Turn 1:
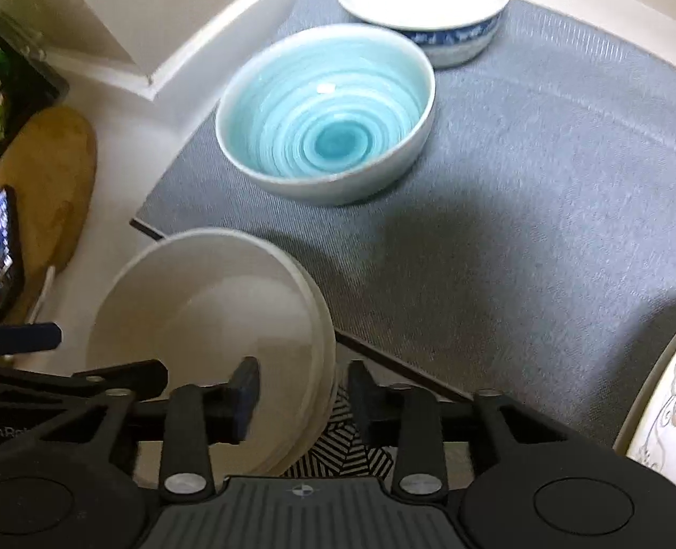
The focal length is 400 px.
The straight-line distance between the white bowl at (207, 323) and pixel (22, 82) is 46.0cm.
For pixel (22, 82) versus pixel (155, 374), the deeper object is pixel (22, 82).
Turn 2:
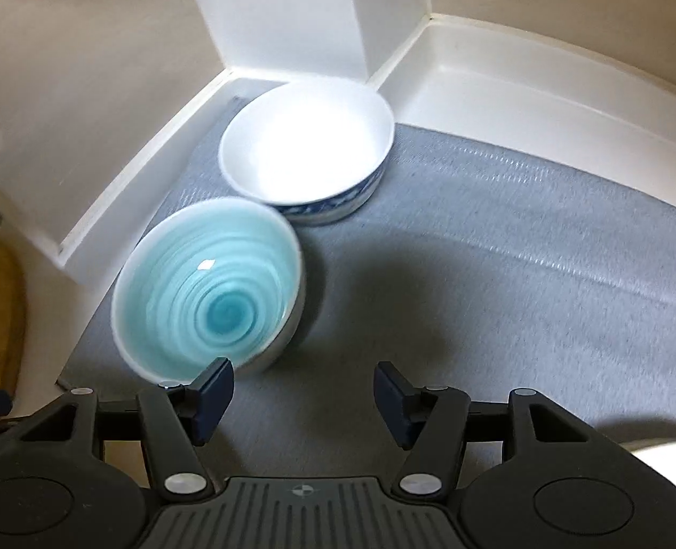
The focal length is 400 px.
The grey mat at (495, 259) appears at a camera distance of 24.9cm.
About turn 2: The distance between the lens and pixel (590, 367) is 20.4cm.
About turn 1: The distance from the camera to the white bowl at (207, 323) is 16.4cm.
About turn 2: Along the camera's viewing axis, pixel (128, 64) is 24.8cm out.
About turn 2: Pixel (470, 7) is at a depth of 30.7cm.
